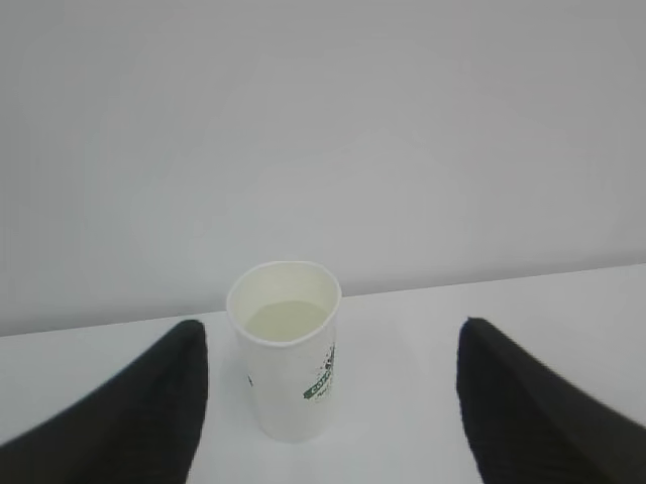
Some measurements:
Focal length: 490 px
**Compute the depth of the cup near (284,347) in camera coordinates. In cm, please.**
Close to 30.5 centimeters.

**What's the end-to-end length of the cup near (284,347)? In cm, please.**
Looks like 13.0 centimeters.

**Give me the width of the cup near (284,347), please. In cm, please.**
Roughly 6.7 centimeters.

